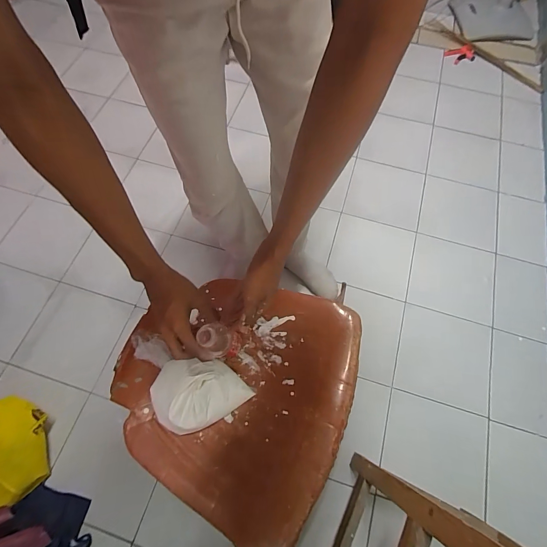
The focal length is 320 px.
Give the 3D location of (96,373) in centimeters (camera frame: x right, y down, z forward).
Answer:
(-53.6, 30.4, 97.6)

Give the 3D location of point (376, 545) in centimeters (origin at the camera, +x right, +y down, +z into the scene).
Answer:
(27.3, 72.3, 85.7)

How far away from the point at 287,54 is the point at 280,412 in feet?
2.03

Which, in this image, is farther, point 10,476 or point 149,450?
point 10,476

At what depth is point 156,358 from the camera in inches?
24.59

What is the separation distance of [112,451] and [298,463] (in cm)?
65.1

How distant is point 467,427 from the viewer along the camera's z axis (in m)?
1.01

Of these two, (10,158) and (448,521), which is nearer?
(448,521)

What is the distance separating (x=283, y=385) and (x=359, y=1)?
1.875ft

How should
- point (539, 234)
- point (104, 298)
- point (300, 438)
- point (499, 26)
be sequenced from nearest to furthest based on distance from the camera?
point (300, 438)
point (104, 298)
point (539, 234)
point (499, 26)

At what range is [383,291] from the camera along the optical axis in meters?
1.15

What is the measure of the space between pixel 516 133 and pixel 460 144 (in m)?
0.27

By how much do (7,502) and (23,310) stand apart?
0.57 metres

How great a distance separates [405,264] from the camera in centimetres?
117.7

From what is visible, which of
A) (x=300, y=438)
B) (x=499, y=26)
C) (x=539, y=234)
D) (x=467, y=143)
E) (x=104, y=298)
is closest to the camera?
(x=300, y=438)

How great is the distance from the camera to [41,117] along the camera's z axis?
12.22 inches

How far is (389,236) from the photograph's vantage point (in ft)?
4.05

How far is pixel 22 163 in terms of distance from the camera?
1343mm

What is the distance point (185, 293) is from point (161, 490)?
72.2 cm

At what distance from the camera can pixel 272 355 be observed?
653 millimetres

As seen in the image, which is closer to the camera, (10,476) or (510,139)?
(10,476)

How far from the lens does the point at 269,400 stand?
2.028 ft

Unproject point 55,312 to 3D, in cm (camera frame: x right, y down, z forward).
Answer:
(-70.7, 12.6, 104.3)
